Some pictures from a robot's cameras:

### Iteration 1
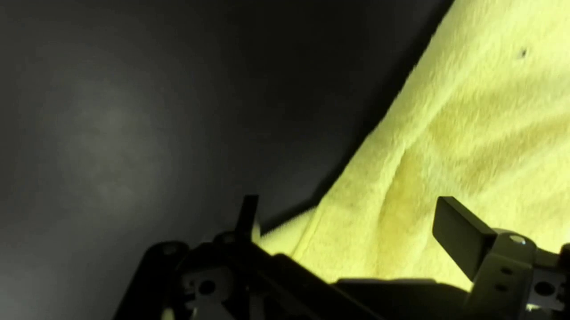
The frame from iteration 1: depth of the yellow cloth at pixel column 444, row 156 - 21.9 cm

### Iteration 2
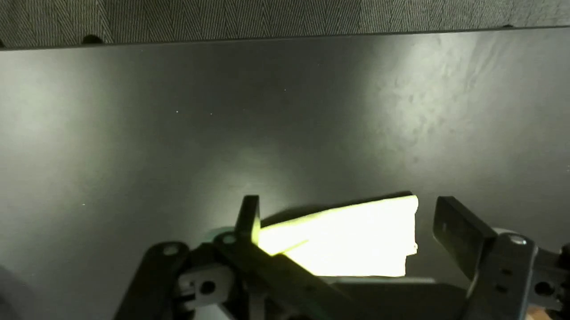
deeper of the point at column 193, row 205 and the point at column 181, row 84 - the point at column 193, row 205
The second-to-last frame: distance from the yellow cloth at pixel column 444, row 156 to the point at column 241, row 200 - 14.7 cm
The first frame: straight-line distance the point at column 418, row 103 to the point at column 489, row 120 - 4.5 cm
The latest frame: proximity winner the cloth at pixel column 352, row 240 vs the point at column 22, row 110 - the point at column 22, row 110
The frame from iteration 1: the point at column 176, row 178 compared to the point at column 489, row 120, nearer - the point at column 489, row 120
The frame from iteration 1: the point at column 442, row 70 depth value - 20.1 cm
